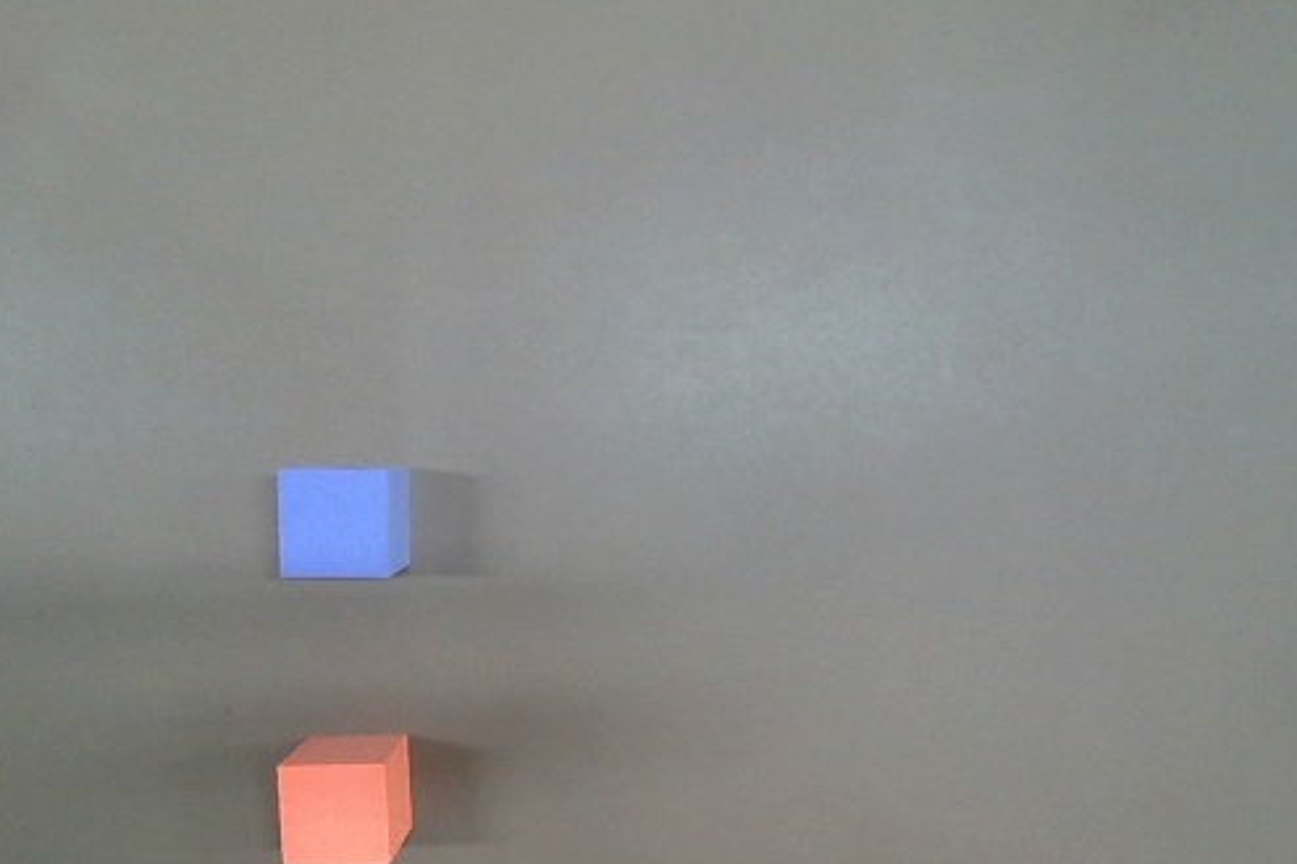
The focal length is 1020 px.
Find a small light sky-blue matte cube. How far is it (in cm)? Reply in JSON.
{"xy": [340, 516], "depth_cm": 55.3}
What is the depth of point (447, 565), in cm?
61.9
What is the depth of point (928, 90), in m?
0.592
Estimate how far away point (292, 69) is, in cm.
58.5
